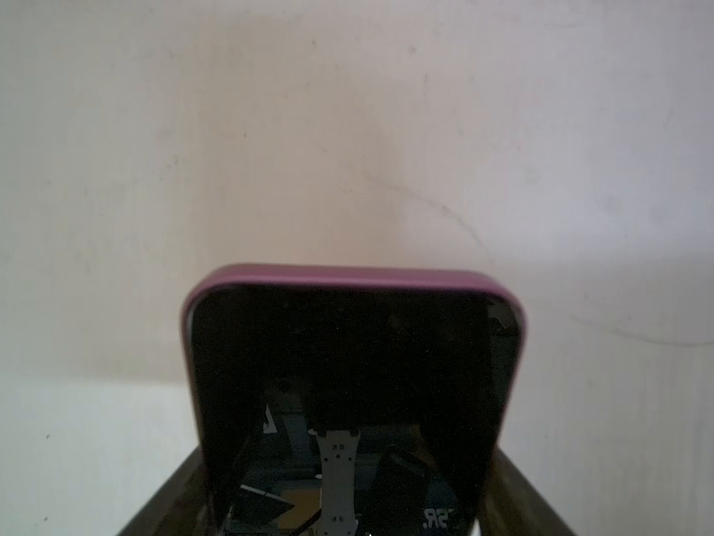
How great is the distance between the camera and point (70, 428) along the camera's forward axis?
11.3 centimetres

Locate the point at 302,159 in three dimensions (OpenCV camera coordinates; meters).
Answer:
(-0.018, -0.034, 0.109)

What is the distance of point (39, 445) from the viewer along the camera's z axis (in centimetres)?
11.3

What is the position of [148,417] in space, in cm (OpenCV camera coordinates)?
(-7.5, 5.0, 11.4)

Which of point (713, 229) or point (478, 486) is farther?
point (713, 229)

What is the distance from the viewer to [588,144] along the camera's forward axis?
0.11 metres

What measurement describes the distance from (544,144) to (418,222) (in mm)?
48

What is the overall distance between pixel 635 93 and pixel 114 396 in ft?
0.66

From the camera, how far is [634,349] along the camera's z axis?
0.384 feet

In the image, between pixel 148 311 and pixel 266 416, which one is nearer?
pixel 266 416

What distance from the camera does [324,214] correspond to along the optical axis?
0.11m

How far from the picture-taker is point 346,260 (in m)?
0.11

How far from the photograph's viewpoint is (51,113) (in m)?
0.10

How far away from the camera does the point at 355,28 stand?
0.11 m

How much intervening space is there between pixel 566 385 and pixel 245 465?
10.9 cm

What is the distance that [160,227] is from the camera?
0.11 metres

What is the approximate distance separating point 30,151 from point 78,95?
0.079 ft

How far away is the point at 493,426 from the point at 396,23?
114 mm

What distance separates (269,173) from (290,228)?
0.02 metres

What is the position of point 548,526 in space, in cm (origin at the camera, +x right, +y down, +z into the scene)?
(3.8, 4.8, 6.4)

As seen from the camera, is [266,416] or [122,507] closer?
[266,416]
